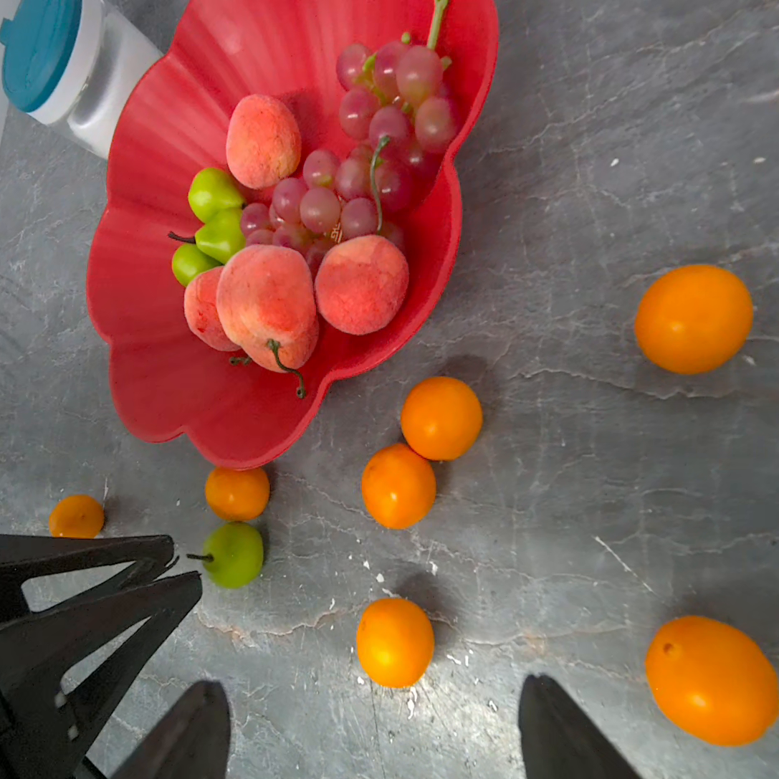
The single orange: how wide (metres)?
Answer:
roughly 0.031 m
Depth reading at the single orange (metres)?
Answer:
roughly 0.186 m
